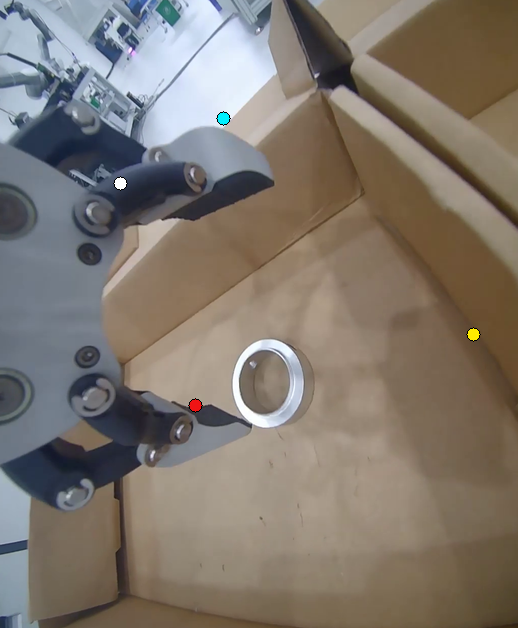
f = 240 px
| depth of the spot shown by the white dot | 6.3 centimetres |
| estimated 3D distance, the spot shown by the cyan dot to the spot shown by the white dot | 228.1 centimetres |
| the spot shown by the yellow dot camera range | 9.8 centimetres |
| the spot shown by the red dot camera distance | 18.8 centimetres |
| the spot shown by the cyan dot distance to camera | 177.5 centimetres |
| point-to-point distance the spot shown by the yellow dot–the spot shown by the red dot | 17.7 centimetres |
